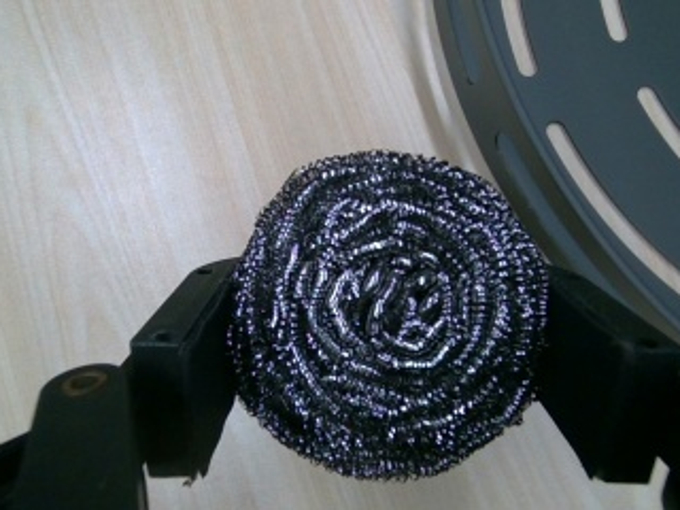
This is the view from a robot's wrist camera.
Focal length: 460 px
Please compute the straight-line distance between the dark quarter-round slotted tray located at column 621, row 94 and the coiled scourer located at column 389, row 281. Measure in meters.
They're about 0.166 m apart.
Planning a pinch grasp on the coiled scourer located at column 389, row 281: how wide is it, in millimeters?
About 55 mm, judging by the image.
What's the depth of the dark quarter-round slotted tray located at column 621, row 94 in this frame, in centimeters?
I'd say 18.5 cm.
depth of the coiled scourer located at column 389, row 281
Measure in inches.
Looks like 3.1 in.
